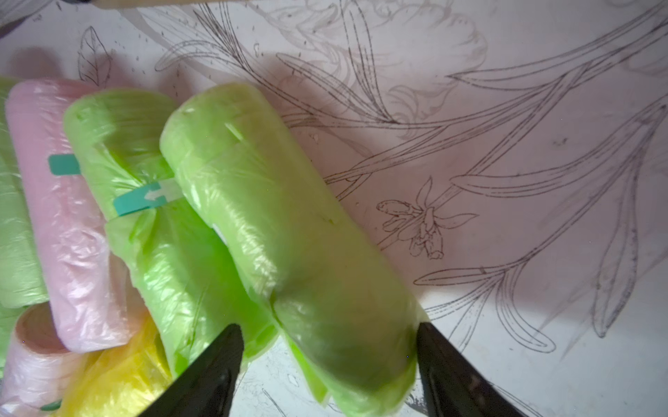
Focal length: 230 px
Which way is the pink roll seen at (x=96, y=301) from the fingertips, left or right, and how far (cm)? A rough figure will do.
13 centimeters left
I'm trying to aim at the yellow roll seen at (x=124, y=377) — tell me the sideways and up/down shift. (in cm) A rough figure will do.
11 centimeters left, 5 centimeters down
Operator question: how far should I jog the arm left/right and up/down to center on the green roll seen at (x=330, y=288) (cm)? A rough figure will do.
0 centimeters right, 2 centimeters up
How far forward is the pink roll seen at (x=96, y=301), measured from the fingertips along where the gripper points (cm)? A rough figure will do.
3 centimeters
